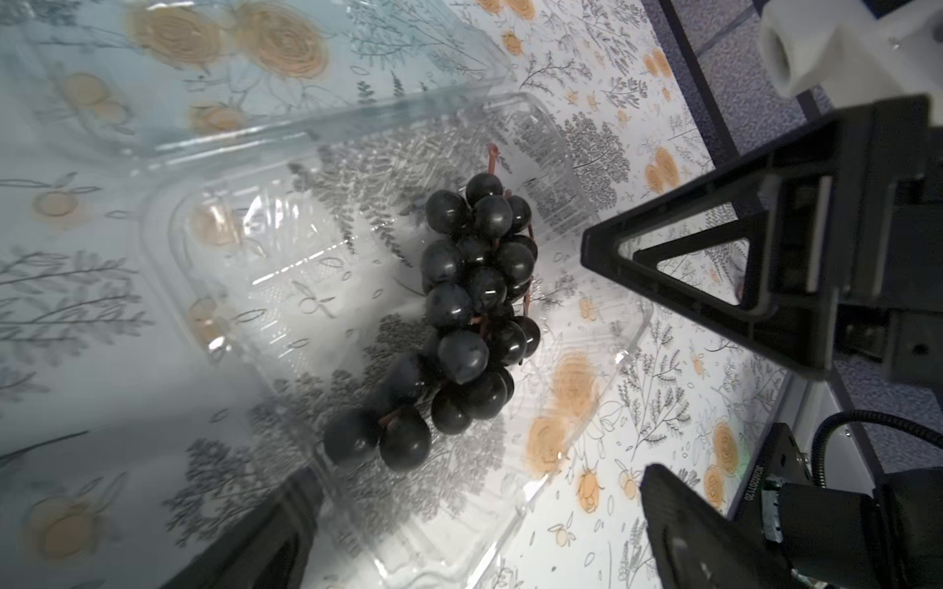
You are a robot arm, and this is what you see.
Tell me how to nudge the arm so it's aiming right at the open container @ (213, 286). (in inches) Tell me briefly.
=> Roughly 3.9 inches left and 1.3 inches up.
What's the distance from the claw tips to the dark grapes @ (480, 306)? (in inches) Tell me briefly.
=> That's about 2.6 inches.
How far does the arm still need to advance before the fingertips are even with the open container @ (213, 286)? (in inches) Tell me briefly.
=> I'd say 1.9 inches.
